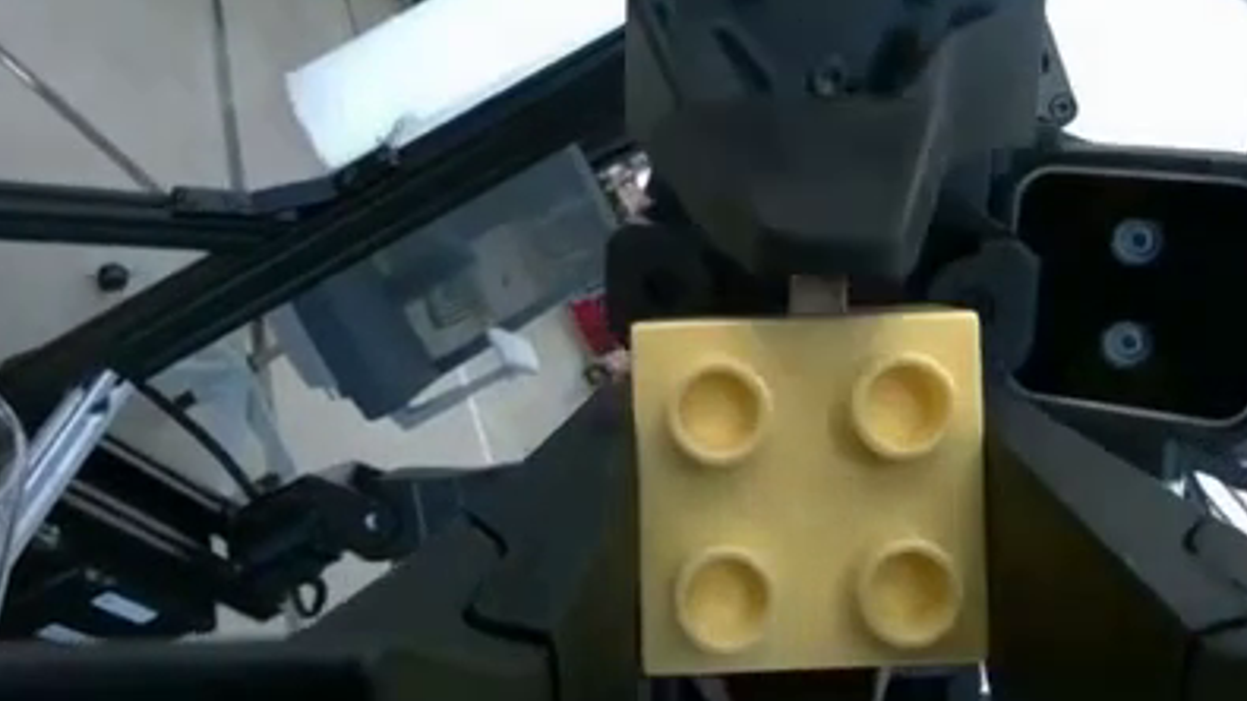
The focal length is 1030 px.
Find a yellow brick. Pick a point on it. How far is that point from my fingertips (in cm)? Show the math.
Where the fingertips would meet: at (804, 425), depth: about 11.0 cm
Yellow brick: at (809, 412), depth: about 9.3 cm
Ahead = object depth - fingertip depth = 9.3 - 11.0 = -1.7 cm
Right of the fingertips: about -0.1 cm
Down from the fingertips: about -0.4 cm
Total distance = sqrt(ahead^2 + right^2 + down^2) = sqrt((-1.7)^2 + (-0.1)^2 + (-0.4)^2) = 1.7 cm
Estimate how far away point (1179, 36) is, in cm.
331.3
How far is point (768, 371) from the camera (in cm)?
9.4
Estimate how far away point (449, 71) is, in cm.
429.1
